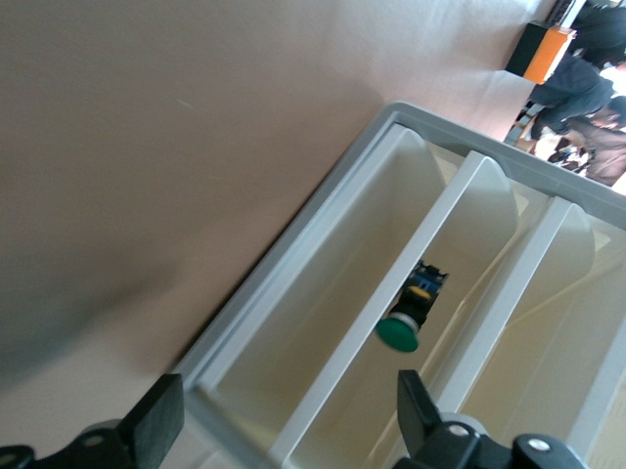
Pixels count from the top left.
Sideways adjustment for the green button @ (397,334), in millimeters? Right: 67 millimeters.
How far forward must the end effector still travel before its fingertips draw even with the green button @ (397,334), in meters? 0.099 meters.
